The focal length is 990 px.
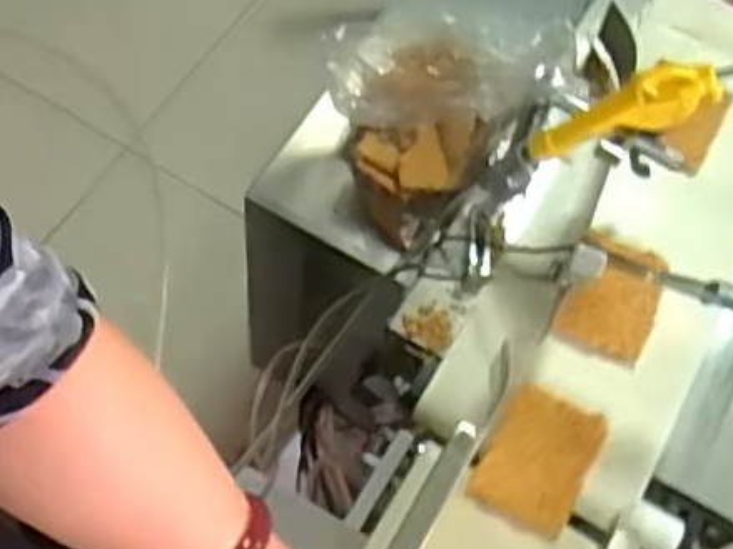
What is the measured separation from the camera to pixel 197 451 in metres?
0.435

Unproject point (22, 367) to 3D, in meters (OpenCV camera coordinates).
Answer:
(-0.125, 0.034, 0.364)

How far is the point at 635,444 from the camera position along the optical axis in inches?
26.26

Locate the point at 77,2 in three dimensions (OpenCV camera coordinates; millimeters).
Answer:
(-539, -509, 1862)

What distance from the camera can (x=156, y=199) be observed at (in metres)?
1.538

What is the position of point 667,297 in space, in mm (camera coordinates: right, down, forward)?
(217, 17, 706)

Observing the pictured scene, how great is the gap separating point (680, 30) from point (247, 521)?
2.007 ft

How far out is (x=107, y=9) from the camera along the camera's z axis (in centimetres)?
186.5

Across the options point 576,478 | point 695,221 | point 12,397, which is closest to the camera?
point 12,397

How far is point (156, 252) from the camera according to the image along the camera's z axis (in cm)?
156.7

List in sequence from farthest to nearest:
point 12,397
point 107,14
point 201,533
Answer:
point 107,14
point 201,533
point 12,397

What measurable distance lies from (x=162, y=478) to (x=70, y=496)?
0.038m

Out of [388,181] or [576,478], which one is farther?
[388,181]

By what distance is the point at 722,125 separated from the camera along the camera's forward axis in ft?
2.580

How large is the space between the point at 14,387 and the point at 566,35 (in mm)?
498

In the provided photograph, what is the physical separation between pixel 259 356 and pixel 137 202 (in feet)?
1.616

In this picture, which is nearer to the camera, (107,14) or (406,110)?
(406,110)

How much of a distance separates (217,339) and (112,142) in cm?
35.2

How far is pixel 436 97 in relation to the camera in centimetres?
68.7

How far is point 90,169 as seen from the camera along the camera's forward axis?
59.95 inches

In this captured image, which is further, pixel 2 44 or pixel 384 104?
pixel 2 44

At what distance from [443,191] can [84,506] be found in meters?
0.449

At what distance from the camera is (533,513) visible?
643 millimetres
